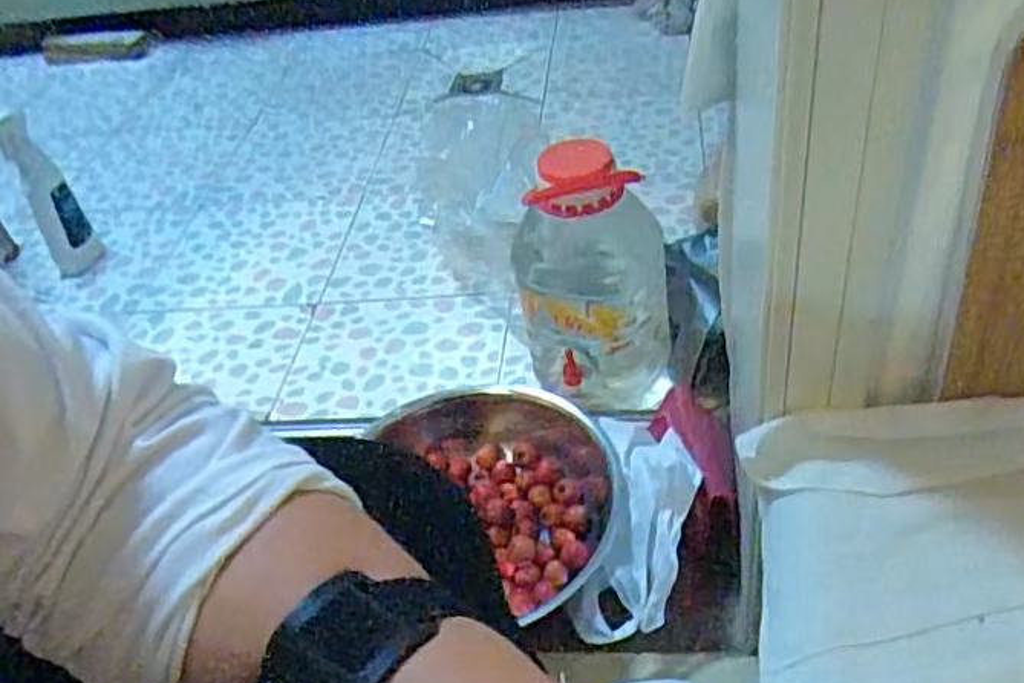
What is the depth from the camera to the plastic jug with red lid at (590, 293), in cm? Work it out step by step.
Edges: (580, 138), (598, 413)
True size across the view ≈ 32.2 cm
Size in pixels = √((598 − 580)² + (413 − 138)²) = 276 px
Focal length ≈ 860 px
Depth = focal length × true size / size in pixels = 860 × 32.2 / 276 = 100.3 cm
